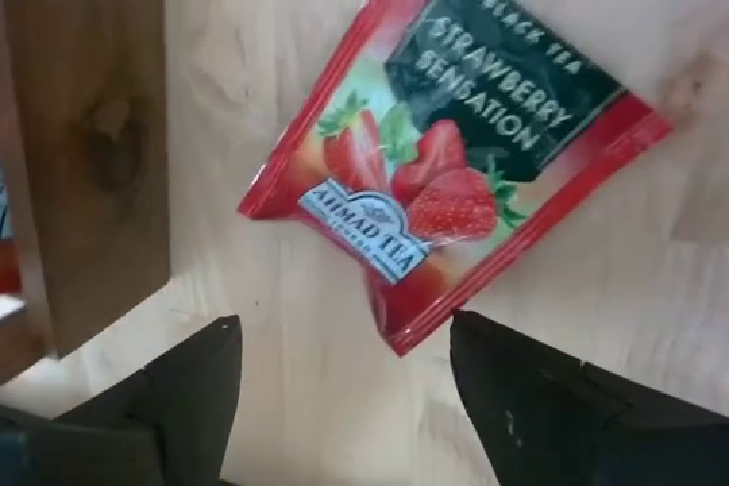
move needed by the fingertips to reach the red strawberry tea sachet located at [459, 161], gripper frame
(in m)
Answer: right by 0.027, then up by 0.040, then forward by 0.006
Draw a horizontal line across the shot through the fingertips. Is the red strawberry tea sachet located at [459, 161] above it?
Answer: yes
